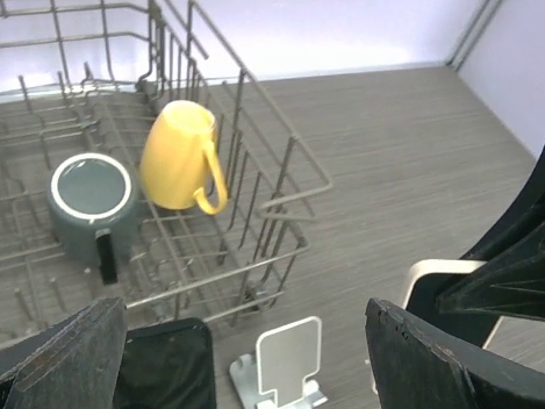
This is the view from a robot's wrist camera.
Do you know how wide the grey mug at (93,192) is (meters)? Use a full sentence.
The span of the grey mug at (93,192) from edge to edge is 0.080m.

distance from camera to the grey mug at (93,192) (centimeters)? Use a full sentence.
The grey mug at (93,192) sits 42.5cm from the camera.

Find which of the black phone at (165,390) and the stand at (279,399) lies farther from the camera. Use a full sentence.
Of the pair the black phone at (165,390) and the stand at (279,399), the one farther out is the stand.

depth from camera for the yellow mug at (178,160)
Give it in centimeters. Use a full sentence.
Measured from the camera, the yellow mug at (178,160) is 48.3cm away.

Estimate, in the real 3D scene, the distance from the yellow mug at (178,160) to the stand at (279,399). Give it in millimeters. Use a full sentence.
Measured point to point, the yellow mug at (178,160) and the stand at (279,399) are 262mm apart.

